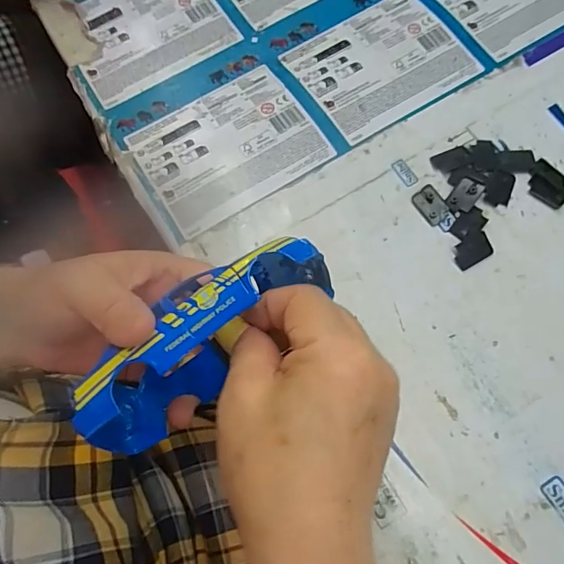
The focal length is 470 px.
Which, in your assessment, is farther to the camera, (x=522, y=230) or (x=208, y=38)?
(x=208, y=38)

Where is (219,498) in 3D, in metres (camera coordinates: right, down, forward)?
(-0.045, 0.156, 0.336)

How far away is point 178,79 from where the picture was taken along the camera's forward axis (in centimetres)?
39.3

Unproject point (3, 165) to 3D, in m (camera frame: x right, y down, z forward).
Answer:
(-0.413, -0.173, 0.692)

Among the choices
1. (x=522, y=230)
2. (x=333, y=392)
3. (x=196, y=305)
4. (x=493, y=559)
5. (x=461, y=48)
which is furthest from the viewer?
(x=461, y=48)

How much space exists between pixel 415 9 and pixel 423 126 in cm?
12.2

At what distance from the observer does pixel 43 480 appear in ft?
0.765

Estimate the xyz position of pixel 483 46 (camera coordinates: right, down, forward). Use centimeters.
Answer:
(16.8, -19.7, 38.9)

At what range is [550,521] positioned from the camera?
0.274 m

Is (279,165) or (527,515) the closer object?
(527,515)

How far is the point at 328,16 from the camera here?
16.02 inches

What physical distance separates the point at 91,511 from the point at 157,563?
80 mm

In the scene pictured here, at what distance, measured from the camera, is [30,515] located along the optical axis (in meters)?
0.213

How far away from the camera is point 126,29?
1.345 feet

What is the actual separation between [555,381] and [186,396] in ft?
0.764

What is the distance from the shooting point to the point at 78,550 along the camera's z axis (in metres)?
0.220

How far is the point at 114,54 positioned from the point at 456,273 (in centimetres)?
33.7

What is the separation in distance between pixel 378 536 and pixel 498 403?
111 millimetres

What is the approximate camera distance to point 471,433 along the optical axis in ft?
0.956

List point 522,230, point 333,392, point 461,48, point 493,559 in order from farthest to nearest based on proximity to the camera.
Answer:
point 461,48 → point 522,230 → point 493,559 → point 333,392

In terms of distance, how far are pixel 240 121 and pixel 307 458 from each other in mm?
288

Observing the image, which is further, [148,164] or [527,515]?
[148,164]

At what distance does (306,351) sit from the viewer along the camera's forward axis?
0.175 metres
